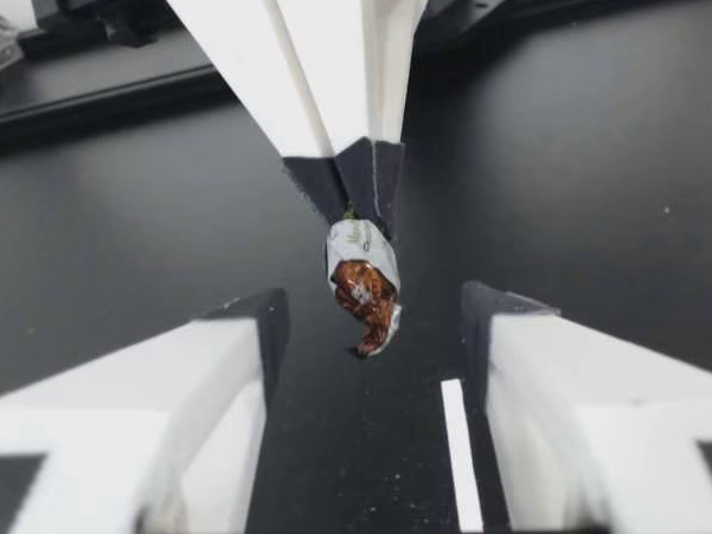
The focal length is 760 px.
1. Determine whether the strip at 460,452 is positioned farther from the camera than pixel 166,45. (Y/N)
N
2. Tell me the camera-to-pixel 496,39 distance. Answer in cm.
57.8
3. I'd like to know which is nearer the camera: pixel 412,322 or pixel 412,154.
pixel 412,322
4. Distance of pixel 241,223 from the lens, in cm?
49.5
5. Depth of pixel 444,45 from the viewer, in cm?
57.0
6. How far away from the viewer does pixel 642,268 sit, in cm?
38.2
